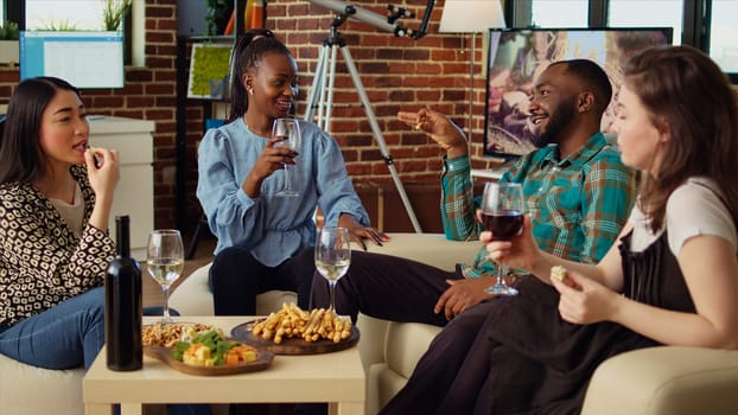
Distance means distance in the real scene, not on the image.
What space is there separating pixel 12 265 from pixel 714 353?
65.5 inches

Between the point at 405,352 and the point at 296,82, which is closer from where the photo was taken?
the point at 405,352

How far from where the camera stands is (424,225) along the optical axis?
17.1ft

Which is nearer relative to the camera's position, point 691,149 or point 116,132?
point 691,149

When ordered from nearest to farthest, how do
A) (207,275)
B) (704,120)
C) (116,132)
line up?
1. (704,120)
2. (207,275)
3. (116,132)

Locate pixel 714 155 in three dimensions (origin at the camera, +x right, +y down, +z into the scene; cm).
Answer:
(64, -10, 207)

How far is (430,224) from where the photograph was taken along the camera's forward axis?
5.23 metres

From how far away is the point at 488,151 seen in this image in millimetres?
5137

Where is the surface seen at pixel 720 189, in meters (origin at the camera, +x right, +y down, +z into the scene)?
(0.65, -0.03, 2.06)

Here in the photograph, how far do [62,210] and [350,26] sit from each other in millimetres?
2792

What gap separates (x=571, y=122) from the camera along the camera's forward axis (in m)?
2.88

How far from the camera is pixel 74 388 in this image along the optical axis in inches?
107

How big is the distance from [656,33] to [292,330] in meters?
2.68

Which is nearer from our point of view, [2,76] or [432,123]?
[432,123]

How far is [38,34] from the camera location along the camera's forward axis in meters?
5.90

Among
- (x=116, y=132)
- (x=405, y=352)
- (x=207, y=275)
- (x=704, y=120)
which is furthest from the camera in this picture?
(x=116, y=132)

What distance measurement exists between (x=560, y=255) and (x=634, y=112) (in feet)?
2.51

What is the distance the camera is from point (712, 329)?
2.01 m

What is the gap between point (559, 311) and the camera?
7.24 feet

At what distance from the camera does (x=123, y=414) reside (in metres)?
2.14

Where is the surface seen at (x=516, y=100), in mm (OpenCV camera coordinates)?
(669, -486, 5031)

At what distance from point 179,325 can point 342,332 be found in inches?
14.3

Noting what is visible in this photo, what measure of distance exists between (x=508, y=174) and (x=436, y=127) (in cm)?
24
